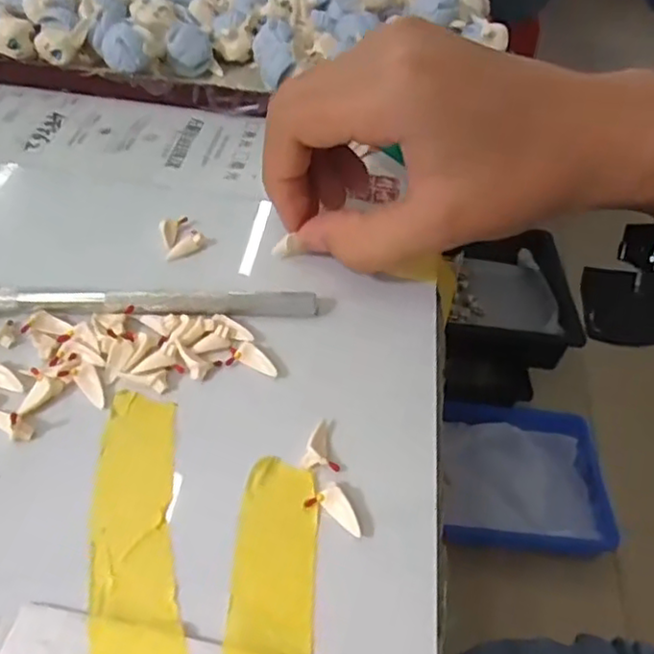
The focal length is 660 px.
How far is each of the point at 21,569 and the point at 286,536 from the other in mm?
64

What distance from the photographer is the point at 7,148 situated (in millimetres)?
277

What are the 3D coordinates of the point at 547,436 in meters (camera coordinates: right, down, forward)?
(0.365, 0.181, 1.105)

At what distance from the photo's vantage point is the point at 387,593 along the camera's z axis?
0.534 ft

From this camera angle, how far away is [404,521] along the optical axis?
17.7 centimetres

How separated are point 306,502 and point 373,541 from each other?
0.020 meters

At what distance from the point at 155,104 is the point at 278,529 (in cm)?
22.7

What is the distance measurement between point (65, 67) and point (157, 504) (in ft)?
0.758

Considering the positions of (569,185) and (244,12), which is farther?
(244,12)

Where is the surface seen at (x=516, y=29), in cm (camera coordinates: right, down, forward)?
(36.6, -57.7, 128.4)

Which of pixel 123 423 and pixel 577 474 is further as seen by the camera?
pixel 577 474

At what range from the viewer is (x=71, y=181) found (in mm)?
267

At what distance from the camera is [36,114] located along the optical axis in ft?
0.982

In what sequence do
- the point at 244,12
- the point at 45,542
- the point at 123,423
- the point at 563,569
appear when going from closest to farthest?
the point at 45,542 → the point at 123,423 → the point at 244,12 → the point at 563,569

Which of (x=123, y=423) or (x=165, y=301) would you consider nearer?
(x=123, y=423)

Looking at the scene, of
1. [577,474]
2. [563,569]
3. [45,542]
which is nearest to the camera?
[45,542]

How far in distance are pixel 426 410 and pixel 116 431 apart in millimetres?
95

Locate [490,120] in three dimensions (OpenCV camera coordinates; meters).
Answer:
(0.047, -0.059, 0.190)

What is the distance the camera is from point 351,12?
0.340 meters

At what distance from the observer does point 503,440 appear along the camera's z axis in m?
1.113

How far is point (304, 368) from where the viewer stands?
0.211 meters

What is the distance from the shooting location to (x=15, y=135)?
286 mm

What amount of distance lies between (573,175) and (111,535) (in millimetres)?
170
